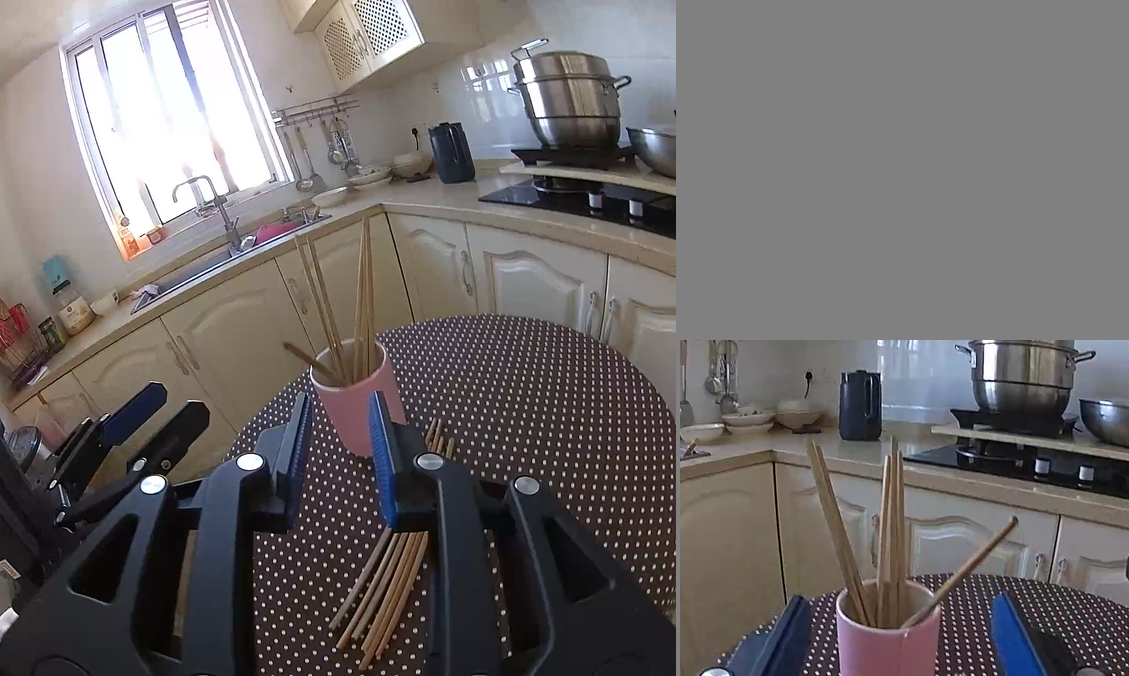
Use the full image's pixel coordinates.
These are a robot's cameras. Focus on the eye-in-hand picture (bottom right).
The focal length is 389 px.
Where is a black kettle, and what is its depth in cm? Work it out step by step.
Pixel: (860, 406)
Edges: (839, 406), (881, 406)
Apparent size = 881 - 839 = 42 px
True size ≈ 14.1 cm
Depth = focal length · true size / apparent size = 389 · 14.1 / 42 = 130.6 cm
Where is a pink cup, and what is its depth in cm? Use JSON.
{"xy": [888, 671], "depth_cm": 27.0}
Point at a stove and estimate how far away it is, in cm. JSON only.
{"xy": [1074, 470], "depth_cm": 80.6}
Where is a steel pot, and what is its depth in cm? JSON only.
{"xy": [1023, 366], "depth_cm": 86.0}
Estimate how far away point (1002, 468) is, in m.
0.877
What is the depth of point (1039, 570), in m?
0.743
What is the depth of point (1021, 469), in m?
0.874
